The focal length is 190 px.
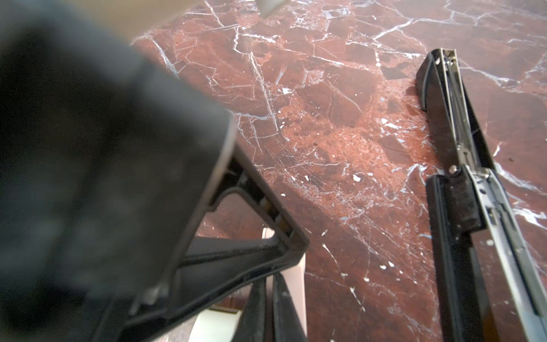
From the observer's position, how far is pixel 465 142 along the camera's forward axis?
144 mm

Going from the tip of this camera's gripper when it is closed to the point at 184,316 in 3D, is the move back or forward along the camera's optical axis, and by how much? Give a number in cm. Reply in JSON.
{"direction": "back", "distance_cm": 3.3}

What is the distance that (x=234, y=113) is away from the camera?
0.703 feet

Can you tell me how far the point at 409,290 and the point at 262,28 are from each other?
0.346 meters

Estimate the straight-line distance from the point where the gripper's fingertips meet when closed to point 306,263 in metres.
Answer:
0.053

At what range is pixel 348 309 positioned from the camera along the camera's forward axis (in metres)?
0.122

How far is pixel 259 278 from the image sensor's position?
0.279ft

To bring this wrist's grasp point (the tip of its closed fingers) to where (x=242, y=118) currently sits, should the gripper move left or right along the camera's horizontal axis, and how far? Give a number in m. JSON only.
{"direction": "left", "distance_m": 0.025}

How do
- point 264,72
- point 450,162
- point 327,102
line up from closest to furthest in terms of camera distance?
point 450,162 → point 327,102 → point 264,72

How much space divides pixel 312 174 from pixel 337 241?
0.182 ft

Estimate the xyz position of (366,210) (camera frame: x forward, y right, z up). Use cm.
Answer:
(15.2, 7.9, -2.8)

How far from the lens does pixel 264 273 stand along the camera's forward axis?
86 millimetres

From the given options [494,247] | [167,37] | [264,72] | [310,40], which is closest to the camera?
[494,247]

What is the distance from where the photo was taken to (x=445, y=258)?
0.126m

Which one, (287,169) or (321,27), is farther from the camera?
(321,27)

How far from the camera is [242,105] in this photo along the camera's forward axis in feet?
0.720

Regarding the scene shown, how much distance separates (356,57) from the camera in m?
0.248

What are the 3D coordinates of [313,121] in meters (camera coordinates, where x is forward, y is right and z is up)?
(0.201, 0.049, 0.050)

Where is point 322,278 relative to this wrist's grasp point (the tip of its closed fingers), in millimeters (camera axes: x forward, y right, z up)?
(37, 39, -18)

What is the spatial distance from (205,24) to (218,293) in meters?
0.374

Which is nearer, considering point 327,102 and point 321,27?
point 327,102

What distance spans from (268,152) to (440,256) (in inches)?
5.75

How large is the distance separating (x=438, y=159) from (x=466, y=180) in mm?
48

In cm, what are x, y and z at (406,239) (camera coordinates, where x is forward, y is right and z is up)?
(14.0, 10.2, -4.6)

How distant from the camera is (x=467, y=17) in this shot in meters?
0.274

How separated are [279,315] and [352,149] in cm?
15.3

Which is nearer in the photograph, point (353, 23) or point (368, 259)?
point (368, 259)
